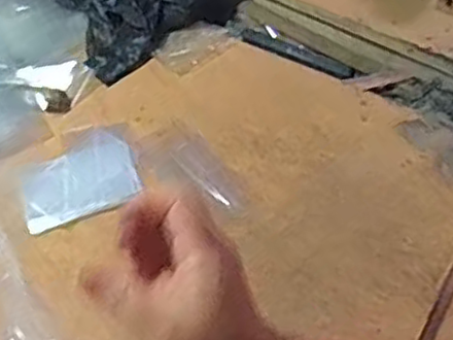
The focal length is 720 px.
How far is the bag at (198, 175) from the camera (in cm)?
73.4
